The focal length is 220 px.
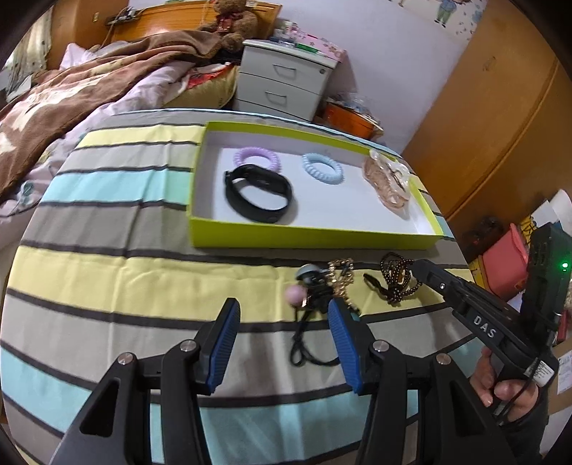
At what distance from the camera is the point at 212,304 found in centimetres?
14.0

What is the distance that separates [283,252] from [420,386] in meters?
0.142

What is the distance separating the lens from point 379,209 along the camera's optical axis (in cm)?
26.0

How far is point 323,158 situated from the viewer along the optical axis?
0.279 m

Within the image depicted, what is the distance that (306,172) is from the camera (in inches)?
10.14

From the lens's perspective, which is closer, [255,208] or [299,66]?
[255,208]

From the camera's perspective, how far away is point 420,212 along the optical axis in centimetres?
26.4

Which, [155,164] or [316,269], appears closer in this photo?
[316,269]

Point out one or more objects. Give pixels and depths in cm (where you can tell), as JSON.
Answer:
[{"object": "gold chain", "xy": [341, 282]}, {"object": "black band", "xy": [259, 194]}, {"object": "green tray", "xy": [315, 237], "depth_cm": 17.3}, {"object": "dark beaded strand", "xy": [394, 282]}, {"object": "striped cloth", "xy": [124, 271], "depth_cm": 13.1}, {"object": "black cord", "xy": [298, 338]}]

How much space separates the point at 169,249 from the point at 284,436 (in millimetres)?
158

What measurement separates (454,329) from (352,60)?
140.0cm

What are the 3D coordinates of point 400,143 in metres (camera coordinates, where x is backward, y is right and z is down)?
(-1.274, 0.768, -0.611)

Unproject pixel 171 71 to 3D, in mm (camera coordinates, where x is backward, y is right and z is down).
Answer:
(-532, -383, -556)

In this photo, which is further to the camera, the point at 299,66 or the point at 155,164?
the point at 299,66

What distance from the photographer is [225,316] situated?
9.6 centimetres

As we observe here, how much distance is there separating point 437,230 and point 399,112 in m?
1.289

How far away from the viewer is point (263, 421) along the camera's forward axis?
0.101 metres

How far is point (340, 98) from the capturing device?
1115mm
